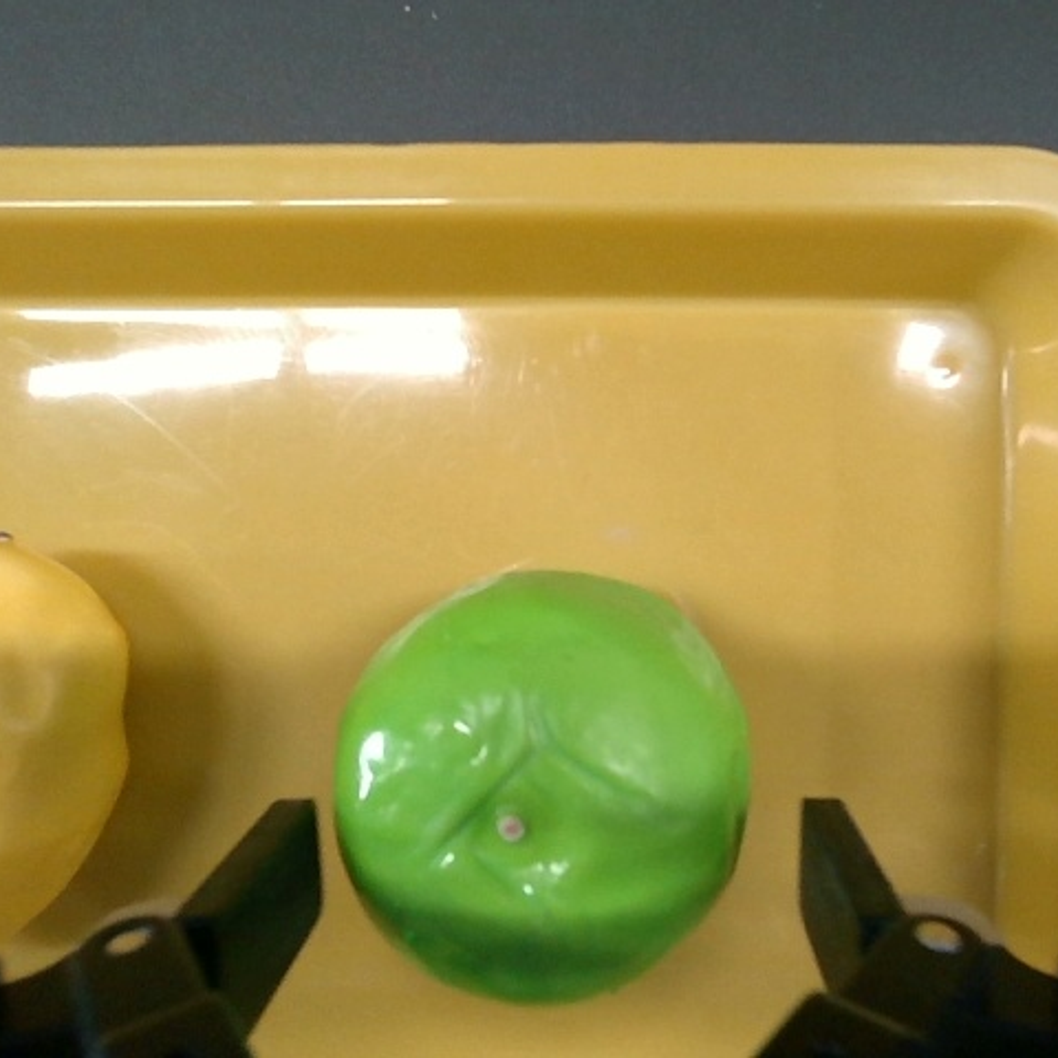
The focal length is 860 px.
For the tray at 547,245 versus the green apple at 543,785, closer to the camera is the green apple.
